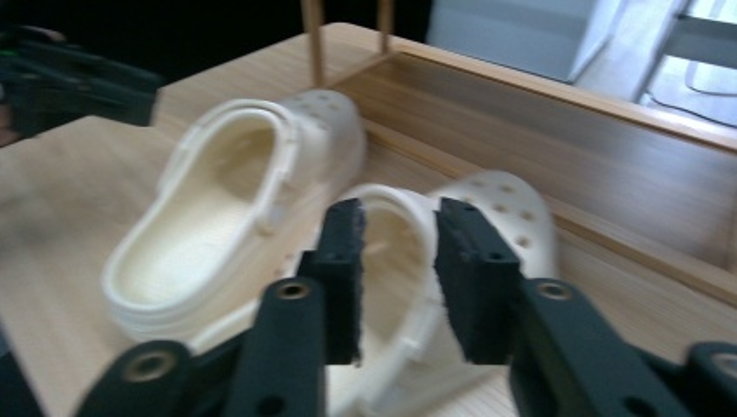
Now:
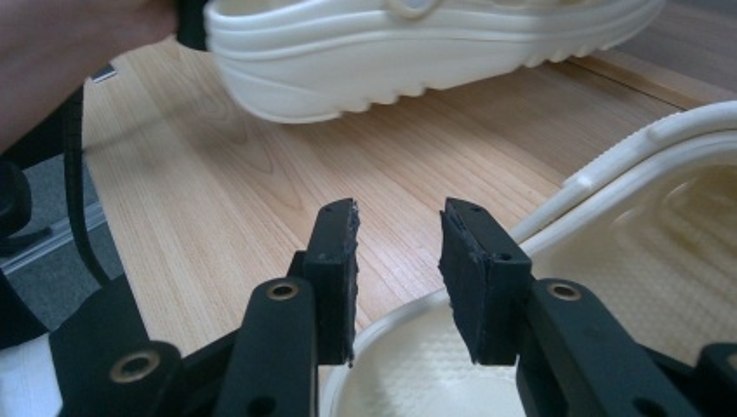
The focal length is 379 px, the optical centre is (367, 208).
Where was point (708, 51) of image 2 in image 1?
[461, 133]
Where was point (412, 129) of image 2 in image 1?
hidden
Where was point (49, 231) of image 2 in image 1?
out of view
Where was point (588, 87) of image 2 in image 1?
[388, 161]
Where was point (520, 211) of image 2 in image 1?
hidden
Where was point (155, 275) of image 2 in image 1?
[41, 339]
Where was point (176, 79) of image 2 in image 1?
[61, 172]
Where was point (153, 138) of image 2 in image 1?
[38, 226]
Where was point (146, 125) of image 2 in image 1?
[31, 215]
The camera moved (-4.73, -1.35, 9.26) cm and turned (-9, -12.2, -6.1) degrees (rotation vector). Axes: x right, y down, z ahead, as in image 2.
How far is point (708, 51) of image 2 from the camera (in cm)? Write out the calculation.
Match in image 1: (461, 133)
Lens distortion: small
Without the rotation = (461, 133) rotated by (9, 12.2, 6.1) degrees = (572, 76)
Shift in x = 572 - 708 = -136 px
Pixels from centre = 572 - 367 = 205 px
Depth = (focal length * move right - pixels from centre * move ahead) / shift = (379 * (-4.73) - 205 * 9.26) / (-136) = (-1792.67 - 1898.3) / (-136) = -3690.97 / (-136) = 27.1 cm
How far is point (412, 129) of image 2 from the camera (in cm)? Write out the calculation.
Match in image 1: hidden, so can't triangulate
Depth by eye ~ 25.8 cm
